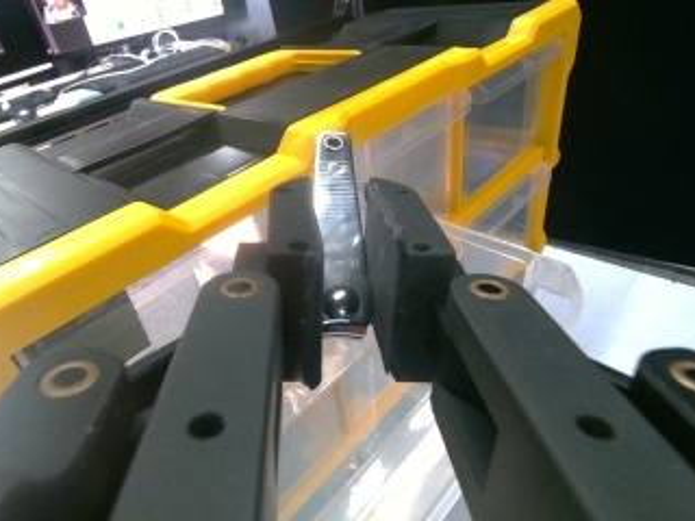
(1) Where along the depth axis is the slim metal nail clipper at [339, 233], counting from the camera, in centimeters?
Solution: roughly 11.5 cm
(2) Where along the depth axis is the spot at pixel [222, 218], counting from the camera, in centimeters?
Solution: roughly 15.5 cm
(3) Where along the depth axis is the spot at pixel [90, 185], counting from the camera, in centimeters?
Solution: roughly 16.1 cm
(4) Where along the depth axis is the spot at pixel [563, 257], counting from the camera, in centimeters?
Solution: roughly 61.2 cm
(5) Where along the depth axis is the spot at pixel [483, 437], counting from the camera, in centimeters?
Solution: roughly 7.5 cm
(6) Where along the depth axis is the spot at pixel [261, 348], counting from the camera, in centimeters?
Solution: roughly 6.5 cm
